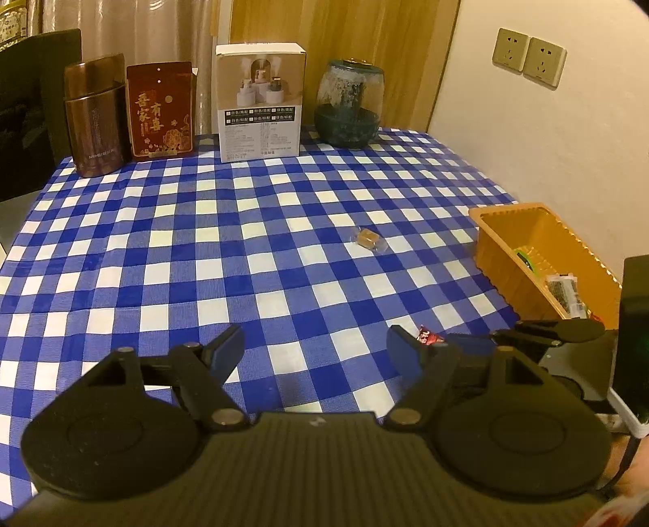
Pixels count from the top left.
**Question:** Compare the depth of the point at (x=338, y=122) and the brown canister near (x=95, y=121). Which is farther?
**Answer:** The point at (x=338, y=122)

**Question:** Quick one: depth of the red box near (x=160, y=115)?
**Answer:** 40.0 centimetres

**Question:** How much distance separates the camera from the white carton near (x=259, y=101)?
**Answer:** 41.6 centimetres

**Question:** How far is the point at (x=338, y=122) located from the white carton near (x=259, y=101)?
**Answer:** 16.2 centimetres

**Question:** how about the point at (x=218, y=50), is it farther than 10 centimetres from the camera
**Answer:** Yes

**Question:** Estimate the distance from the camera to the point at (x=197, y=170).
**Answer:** 44.2 centimetres

